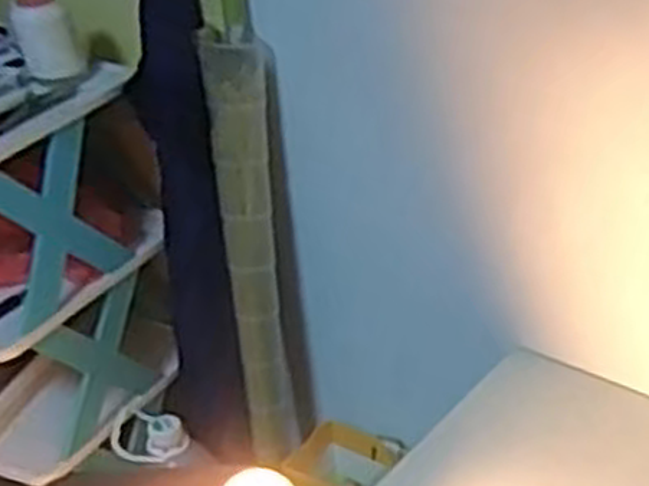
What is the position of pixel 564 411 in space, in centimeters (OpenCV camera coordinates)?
(21.1, 15.0, 85.4)

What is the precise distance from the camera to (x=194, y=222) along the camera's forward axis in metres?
1.072

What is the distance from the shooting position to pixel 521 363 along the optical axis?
0.925m

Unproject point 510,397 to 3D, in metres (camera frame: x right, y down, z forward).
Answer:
(0.166, 0.139, 0.879)

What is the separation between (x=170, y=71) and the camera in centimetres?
100.0

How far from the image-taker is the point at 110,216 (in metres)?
1.050

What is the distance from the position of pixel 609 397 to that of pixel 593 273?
118 mm

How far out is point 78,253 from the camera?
994 mm

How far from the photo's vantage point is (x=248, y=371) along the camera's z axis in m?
1.081

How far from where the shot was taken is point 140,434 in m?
1.094

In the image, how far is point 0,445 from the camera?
1.061 m

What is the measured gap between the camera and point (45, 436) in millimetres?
1078

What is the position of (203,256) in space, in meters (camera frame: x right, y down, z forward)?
(-0.113, 0.017, 1.086)
